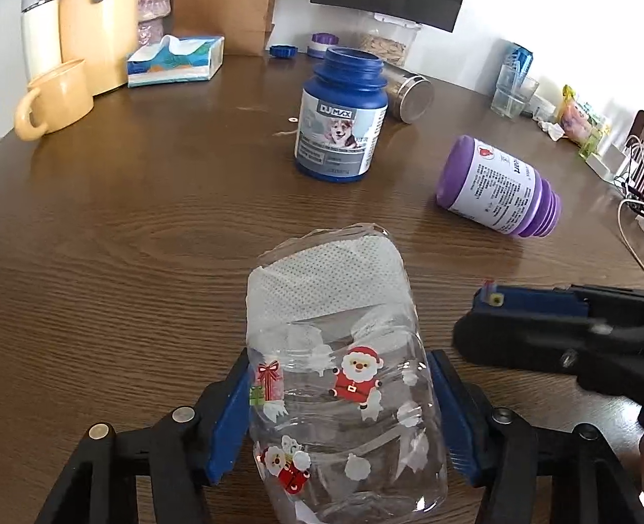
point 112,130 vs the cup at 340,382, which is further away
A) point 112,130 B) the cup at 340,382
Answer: A
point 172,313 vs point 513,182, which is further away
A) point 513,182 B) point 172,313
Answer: A
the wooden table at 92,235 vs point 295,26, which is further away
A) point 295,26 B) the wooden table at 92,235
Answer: A
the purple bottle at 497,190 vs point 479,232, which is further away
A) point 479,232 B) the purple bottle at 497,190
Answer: A
